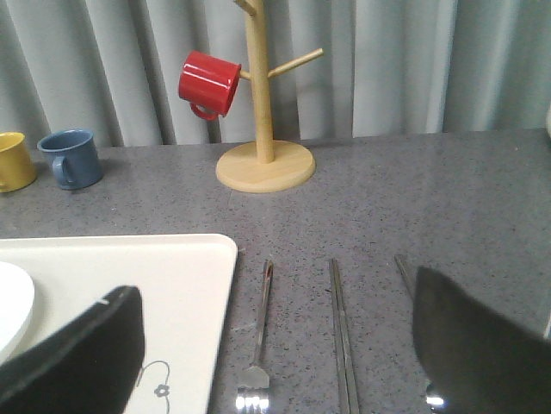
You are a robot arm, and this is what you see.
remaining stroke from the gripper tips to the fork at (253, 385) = 16.0 centimetres
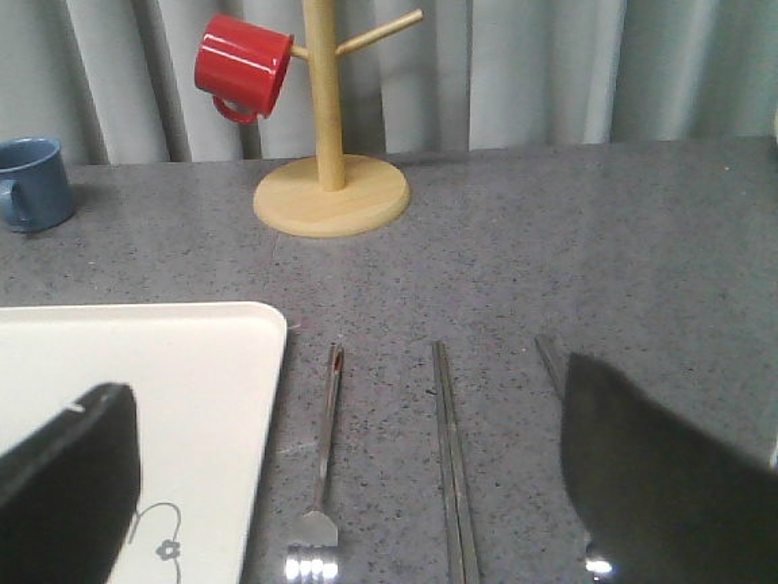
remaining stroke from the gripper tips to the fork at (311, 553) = 15.5 centimetres
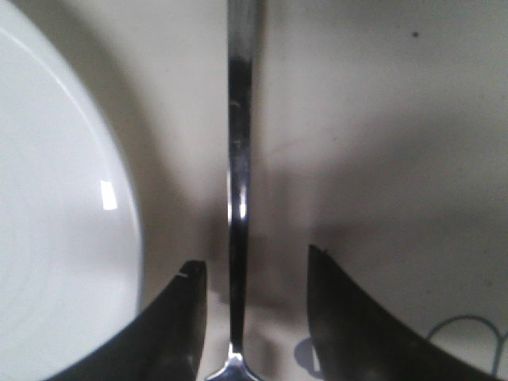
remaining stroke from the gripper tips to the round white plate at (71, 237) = 2.0 centimetres
